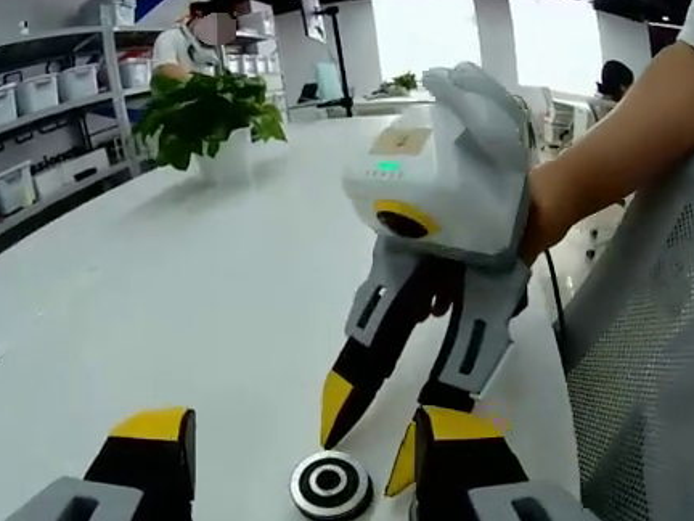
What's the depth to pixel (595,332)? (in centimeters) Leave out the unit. 21.8
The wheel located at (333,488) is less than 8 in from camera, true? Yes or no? Yes.
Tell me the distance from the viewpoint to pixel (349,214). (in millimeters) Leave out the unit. 511
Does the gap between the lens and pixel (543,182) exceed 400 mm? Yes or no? No.
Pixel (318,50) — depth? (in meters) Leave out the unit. 4.818
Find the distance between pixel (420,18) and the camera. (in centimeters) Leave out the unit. 442.9
